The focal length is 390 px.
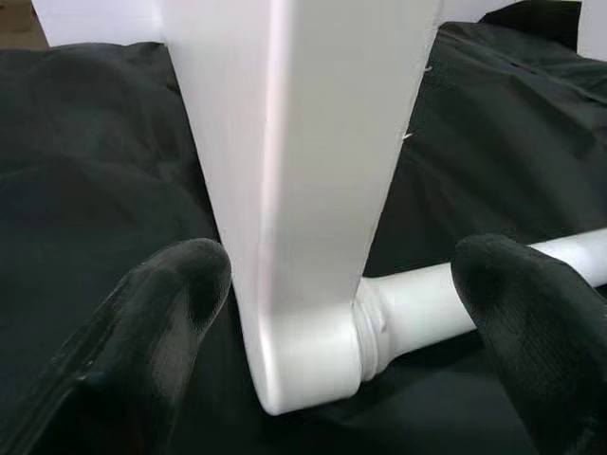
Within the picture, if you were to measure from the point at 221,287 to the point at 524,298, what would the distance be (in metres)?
0.066

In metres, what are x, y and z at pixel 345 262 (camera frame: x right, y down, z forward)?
(0.012, 0.011, 0.128)

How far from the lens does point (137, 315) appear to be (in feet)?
0.210

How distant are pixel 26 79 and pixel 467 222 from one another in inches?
17.02

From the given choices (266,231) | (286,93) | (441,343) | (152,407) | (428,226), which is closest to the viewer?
(152,407)

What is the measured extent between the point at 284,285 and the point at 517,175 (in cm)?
26.4

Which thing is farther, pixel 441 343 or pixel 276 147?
pixel 441 343

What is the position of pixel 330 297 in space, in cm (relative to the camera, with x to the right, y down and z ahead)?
(0.8, 2.5, 13.9)

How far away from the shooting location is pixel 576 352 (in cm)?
6.1

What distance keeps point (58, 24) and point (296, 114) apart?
53.3 centimetres

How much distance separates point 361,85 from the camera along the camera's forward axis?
9.0 cm

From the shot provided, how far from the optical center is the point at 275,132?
9.0cm

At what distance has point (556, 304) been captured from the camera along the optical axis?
0.067 meters

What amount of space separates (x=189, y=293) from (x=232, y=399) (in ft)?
0.358

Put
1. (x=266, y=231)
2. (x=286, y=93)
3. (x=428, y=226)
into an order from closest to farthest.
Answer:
1. (x=286, y=93)
2. (x=266, y=231)
3. (x=428, y=226)

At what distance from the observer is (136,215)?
0.794ft

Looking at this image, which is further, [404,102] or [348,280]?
[348,280]

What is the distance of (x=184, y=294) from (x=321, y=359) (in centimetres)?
8.3

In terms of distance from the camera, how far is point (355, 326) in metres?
0.150

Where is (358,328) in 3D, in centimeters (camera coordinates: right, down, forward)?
(1.9, 3.9, 15.0)

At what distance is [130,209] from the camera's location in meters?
0.246

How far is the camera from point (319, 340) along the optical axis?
14.5 cm

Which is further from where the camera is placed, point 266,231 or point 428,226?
point 428,226
